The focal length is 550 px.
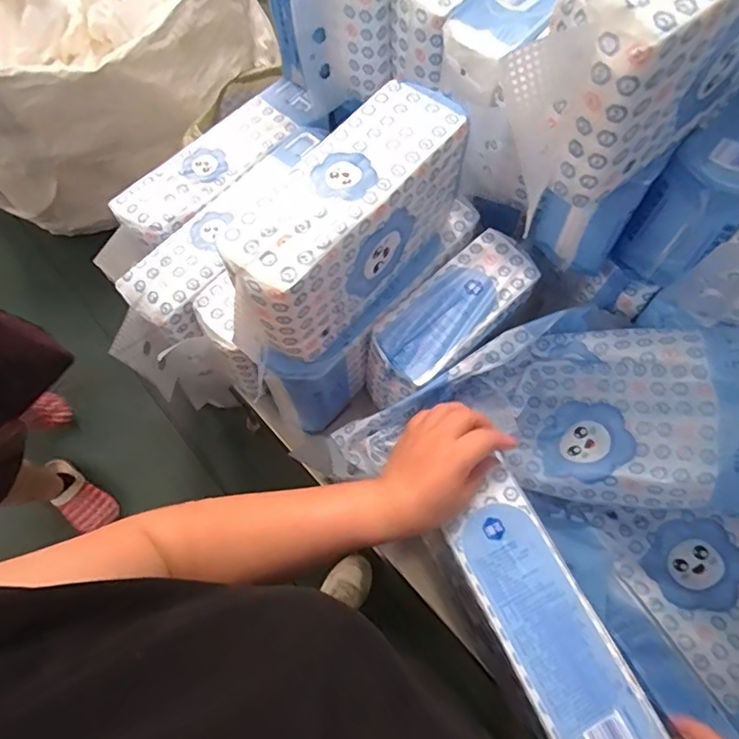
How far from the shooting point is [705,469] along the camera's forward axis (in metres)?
0.513

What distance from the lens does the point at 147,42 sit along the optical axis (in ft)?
3.952

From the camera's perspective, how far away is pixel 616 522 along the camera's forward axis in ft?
2.008

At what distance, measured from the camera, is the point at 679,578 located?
587 millimetres

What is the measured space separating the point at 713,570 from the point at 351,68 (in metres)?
0.704

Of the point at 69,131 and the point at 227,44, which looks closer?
the point at 69,131

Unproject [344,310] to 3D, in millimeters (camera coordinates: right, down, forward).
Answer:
(-26, -60, 555)

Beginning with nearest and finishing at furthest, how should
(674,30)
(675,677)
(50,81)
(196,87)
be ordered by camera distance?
(674,30) → (675,677) → (50,81) → (196,87)

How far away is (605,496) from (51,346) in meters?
0.982

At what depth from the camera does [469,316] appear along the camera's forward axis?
0.599 m

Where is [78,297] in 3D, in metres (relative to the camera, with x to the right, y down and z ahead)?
(-0.898, -0.222, 1.685)

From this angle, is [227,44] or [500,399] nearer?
[500,399]

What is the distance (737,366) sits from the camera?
1.606 ft

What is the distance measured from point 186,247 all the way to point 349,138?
234mm

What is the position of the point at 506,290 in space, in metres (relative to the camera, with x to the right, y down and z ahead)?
(0.153, -0.088, 0.610)

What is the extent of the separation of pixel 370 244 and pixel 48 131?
111.0 cm

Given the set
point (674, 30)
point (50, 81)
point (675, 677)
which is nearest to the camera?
point (674, 30)

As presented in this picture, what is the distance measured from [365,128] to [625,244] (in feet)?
1.014

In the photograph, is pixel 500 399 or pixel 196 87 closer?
pixel 500 399

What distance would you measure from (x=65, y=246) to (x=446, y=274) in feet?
4.490

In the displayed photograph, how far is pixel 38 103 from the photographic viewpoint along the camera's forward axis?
115.4 cm

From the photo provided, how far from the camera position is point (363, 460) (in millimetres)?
604

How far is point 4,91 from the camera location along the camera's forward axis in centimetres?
109.9
